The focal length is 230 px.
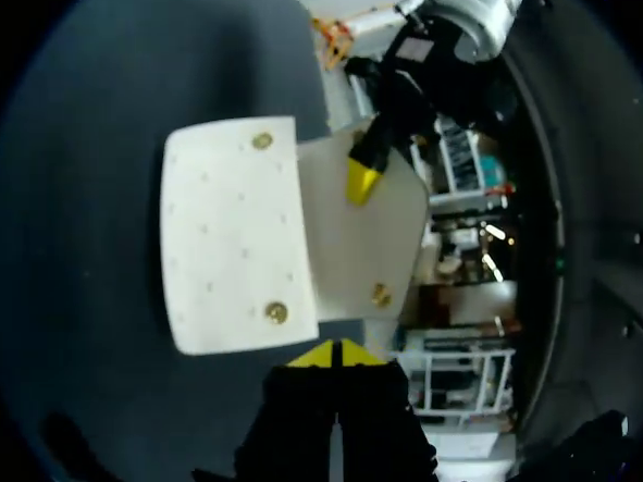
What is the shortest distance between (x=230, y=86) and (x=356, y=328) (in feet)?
1.830

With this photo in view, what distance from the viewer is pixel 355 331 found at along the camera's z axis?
0.517m

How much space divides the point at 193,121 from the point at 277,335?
26.5cm

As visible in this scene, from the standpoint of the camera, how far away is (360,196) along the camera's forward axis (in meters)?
0.200

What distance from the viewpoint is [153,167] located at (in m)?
0.187

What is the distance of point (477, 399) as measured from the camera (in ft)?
8.421

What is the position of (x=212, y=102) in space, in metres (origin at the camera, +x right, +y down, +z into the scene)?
(-0.152, -0.191, 0.251)

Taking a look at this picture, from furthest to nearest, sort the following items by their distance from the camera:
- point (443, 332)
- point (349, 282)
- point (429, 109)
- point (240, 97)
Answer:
point (443, 332) > point (240, 97) > point (349, 282) > point (429, 109)

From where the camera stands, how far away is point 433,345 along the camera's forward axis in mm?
2719

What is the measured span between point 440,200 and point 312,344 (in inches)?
96.33

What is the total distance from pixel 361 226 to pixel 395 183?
0.050 meters

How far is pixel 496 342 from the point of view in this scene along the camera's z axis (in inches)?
88.17

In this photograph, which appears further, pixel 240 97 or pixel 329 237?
pixel 240 97

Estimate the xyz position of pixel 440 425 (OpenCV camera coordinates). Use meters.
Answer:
(2.093, 3.322, 2.746)

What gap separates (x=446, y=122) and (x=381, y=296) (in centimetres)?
283.9

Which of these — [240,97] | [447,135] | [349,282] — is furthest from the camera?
[447,135]

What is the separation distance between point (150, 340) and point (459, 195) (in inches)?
106.18

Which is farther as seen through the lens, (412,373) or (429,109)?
(412,373)

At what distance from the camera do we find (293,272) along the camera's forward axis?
0.601 feet

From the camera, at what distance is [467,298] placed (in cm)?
347.3

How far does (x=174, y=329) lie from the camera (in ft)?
0.497

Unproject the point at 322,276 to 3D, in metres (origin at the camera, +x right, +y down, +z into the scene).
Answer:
(0.001, 0.036, 0.228)

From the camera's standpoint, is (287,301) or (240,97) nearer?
(287,301)
